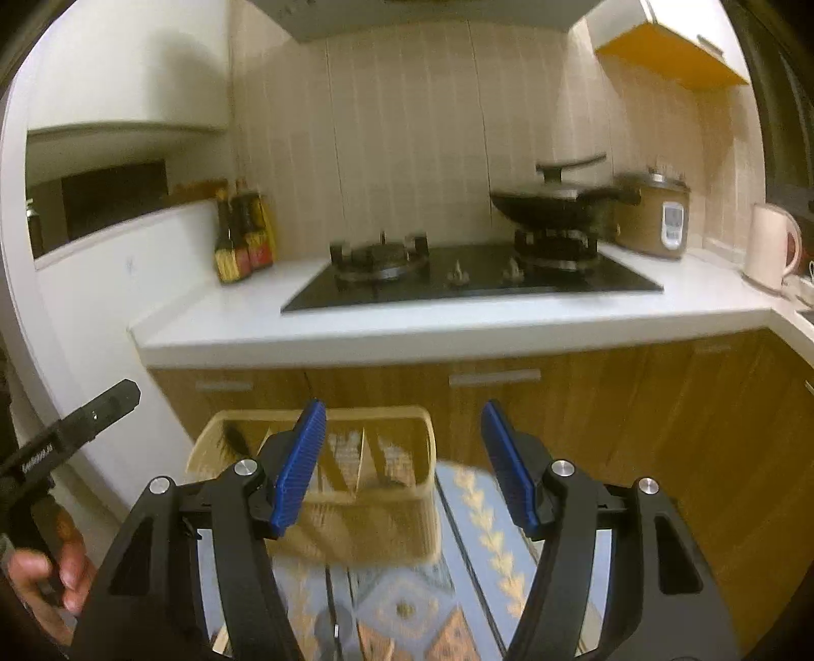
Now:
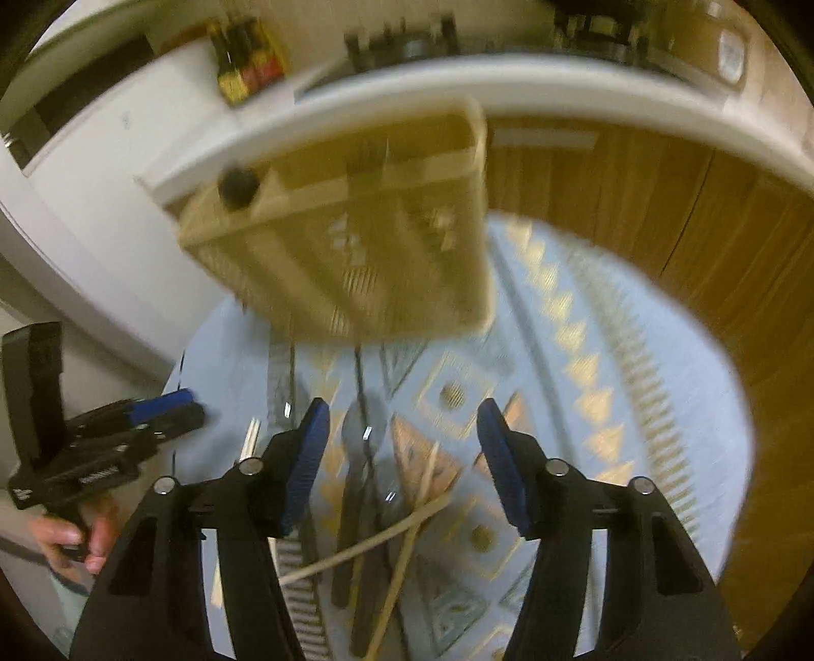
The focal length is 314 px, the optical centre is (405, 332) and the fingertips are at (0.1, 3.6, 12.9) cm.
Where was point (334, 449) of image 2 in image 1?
[308, 639]
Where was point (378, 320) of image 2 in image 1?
[346, 553]
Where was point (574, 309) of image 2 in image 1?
[506, 541]
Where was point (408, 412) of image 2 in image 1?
[369, 618]
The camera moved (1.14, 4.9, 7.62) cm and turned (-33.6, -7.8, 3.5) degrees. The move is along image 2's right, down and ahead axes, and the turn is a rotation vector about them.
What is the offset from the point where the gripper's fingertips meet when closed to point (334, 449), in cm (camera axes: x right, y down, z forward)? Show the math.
Same point in image 1: (308, 639)
Lens distortion: too large to triangulate
Depth by eye: about 21.5 cm
Right of the camera: about -5.2 cm
Down from the camera: about 8.7 cm
Offset = (right, down, depth) - fingertips = (-5.2, 8.7, 21.5) - (0.1, 3.6, 12.9) = (-5.3, 5.1, 8.6) cm
Between the fingers? no
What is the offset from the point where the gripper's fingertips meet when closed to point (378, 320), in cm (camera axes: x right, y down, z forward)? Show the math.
Same point in image 1: (346, 553)
Lens distortion: too large to triangulate
Depth by eye: about 22.1 cm
Right of the camera = (x - centre x) * depth / focal length = (378 - 405) * 22.1 / 314 = -1.9 cm
Down from the camera = (y - centre y) * depth / focal length = (320 - 332) * 22.1 / 314 = -0.8 cm
Offset = (right, down, depth) - fingertips = (-1.9, -0.8, 22.1) - (0.1, 3.6, 12.9) = (-2.0, -4.4, 9.2) cm
Between the fingers? no
